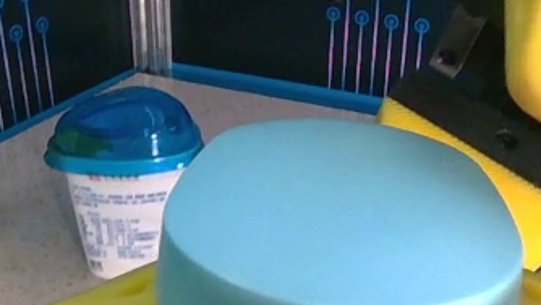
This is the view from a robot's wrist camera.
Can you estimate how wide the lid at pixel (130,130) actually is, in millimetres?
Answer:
88mm, roughly.
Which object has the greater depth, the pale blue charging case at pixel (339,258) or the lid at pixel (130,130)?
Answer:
Probably the lid.
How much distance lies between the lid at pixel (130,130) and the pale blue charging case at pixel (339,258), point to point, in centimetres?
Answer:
They're about 36.9cm apart.
